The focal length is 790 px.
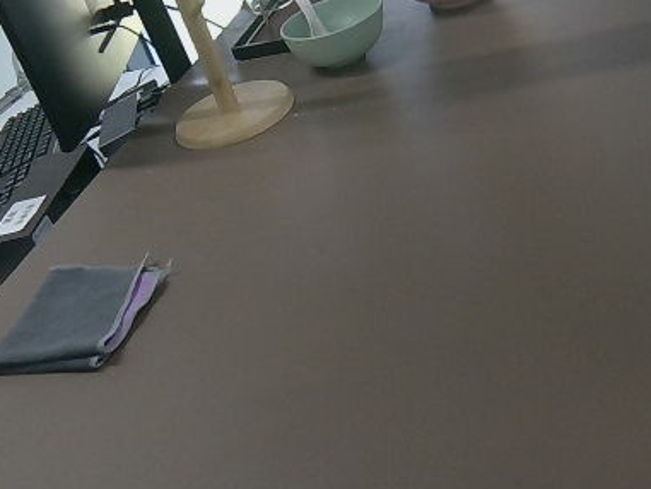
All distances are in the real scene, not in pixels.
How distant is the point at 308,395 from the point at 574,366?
6.86 inches

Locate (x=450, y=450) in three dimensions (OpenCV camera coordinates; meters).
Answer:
(0.073, 0.120, 0.466)

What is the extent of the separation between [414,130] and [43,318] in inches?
15.51

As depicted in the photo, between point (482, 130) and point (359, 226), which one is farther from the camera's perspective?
point (482, 130)

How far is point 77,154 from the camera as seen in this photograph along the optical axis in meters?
1.121

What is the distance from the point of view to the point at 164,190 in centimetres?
86.0

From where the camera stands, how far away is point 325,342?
1.896ft

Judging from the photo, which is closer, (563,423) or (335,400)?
(563,423)

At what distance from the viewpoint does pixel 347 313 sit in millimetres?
597

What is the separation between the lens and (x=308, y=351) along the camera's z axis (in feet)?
1.886

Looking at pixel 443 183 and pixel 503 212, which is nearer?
pixel 503 212

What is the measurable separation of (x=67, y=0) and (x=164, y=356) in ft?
1.976

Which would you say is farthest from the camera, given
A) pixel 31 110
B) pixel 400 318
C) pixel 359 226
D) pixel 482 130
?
pixel 31 110

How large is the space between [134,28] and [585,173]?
2.718 feet

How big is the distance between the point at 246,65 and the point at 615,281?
2.293ft

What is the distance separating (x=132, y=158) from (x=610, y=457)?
2.275ft

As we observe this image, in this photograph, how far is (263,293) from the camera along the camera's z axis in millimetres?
650

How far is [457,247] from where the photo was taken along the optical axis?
2.042ft

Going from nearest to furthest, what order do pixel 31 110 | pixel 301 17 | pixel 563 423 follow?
pixel 563 423, pixel 301 17, pixel 31 110

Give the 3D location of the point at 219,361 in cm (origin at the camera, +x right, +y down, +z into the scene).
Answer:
(-7.9, 8.7, 59.7)

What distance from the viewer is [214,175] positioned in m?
0.855

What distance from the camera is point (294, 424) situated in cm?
52.1

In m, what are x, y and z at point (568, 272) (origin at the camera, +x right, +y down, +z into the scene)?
(0.171, 0.020, 0.559)
